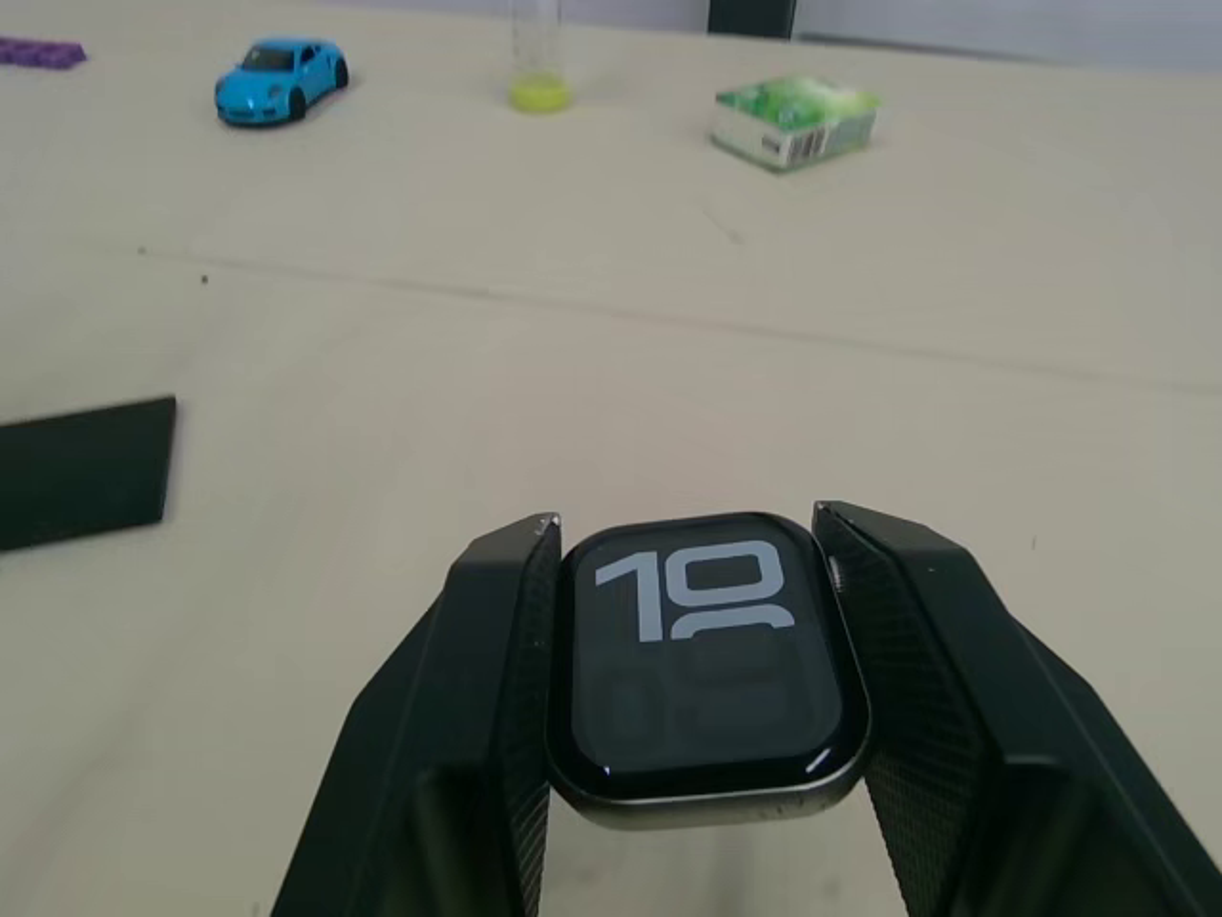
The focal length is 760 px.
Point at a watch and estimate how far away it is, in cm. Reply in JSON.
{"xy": [699, 663], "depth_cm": 8.1}
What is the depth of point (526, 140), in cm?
40.6
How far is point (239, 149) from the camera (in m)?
0.390
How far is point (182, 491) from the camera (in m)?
0.209
